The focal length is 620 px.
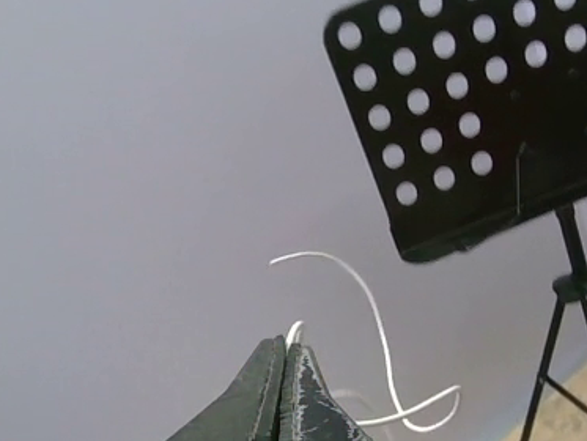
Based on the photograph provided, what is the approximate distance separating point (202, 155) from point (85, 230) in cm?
15.8

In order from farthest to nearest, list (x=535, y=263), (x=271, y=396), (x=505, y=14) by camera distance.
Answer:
(x=535, y=263) > (x=505, y=14) > (x=271, y=396)

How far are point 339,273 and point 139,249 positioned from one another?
0.270 meters

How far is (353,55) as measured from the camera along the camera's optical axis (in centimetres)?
61.7

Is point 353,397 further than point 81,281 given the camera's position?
Yes

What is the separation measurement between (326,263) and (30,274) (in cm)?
36.2

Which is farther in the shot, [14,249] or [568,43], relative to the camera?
[14,249]

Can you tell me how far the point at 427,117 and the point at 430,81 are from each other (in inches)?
1.42

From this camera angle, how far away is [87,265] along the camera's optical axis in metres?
0.690

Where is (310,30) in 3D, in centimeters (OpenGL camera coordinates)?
(2.3, 23.8, -78.6)

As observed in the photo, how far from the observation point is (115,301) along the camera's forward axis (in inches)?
27.76

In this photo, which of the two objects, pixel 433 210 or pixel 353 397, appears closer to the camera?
pixel 433 210

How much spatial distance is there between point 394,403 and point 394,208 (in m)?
0.366

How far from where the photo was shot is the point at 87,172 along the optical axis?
68.3cm

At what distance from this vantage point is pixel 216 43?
2.408 feet

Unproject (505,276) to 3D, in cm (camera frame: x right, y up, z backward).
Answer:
(34.0, -9.0, -96.4)

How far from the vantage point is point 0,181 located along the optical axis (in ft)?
2.121

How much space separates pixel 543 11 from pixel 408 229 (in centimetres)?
25.6

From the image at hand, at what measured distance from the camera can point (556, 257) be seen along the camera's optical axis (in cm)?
100.9

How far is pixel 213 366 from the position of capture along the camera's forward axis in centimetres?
76.2

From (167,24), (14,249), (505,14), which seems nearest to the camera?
(505,14)

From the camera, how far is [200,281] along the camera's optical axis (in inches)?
29.41

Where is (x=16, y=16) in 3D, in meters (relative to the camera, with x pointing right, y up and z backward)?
(-0.280, 0.206, -0.641)
